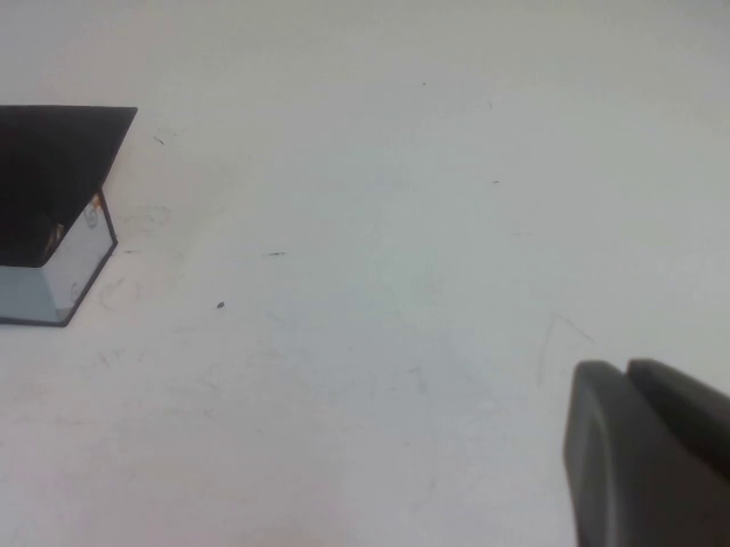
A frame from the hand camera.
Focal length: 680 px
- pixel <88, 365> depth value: 0.306 meters
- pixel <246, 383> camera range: 0.298 meters
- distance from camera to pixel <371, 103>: 0.504 meters
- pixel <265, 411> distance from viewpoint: 0.286 meters
